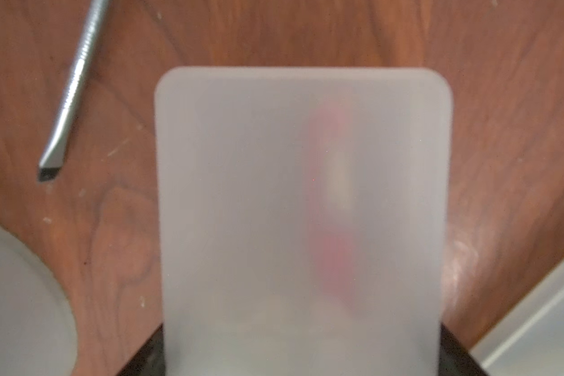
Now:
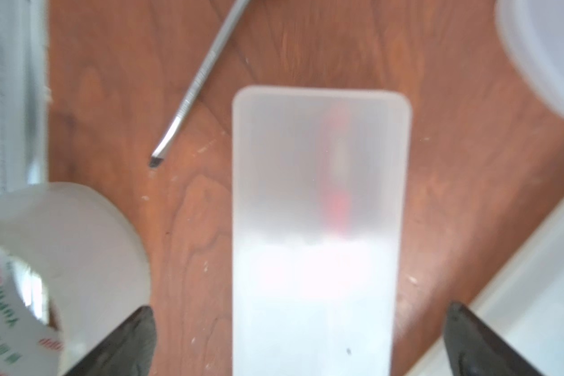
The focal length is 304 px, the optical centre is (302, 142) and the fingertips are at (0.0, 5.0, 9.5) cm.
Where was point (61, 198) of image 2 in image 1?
out of view
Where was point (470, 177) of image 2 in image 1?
[495, 174]
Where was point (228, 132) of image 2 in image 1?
[147, 128]
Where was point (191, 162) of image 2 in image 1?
[100, 171]
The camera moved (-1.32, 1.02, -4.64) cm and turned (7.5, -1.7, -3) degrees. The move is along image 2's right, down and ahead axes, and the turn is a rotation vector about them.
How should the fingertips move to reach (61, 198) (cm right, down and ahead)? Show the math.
In image 1: out of view, so can't triangulate
Depth ≈ 14.9 cm
Right of the camera = (x - centre x) × depth / focal length = (61 - 302) × 14.9 / 304 = -11.8 cm
Down from the camera = (y - centre y) × depth / focal length = (198 - 142) × 14.9 / 304 = 2.7 cm
From the fingertips = (right, down, depth) - fingertips = (-11.8, 2.7, 14.9) - (0.0, 5.0, 9.5) = (-11.8, -2.3, 5.4) cm
If I closed now, would that point be between the fingertips? no
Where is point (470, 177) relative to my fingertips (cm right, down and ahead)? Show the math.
In image 1: (495, 174)
Lens distortion: small
With the camera's turn undone = (495, 174) rotated by (-7.5, 1.7, 3) degrees = (510, 227)
Disparity in y = 227 - 177 = 50 px
Pixels from centre = 227 - 142 = 85 px
Depth = (focal length × move down - pixels from centre × move ahead) / disparity = (304 × 1.02 - 85 × (-4.64)) / 50 = (310.08 - (-394.4)) / 50 = 704.48 / 50 = 14.1 cm
Right of the camera = (x - centre x) × depth / focal length = (470 - 302) × 14.1 / 304 = 7.8 cm
Down from the camera = (y - centre y) × depth / focal length = (177 - 142) × 14.1 / 304 = 1.6 cm
From the fingertips = (right, down, depth) - fingertips = (7.8, 1.6, 14.1) - (0.0, 5.0, 9.5) = (7.8, -3.4, 4.6) cm
If I closed now, would that point be between the fingertips? no
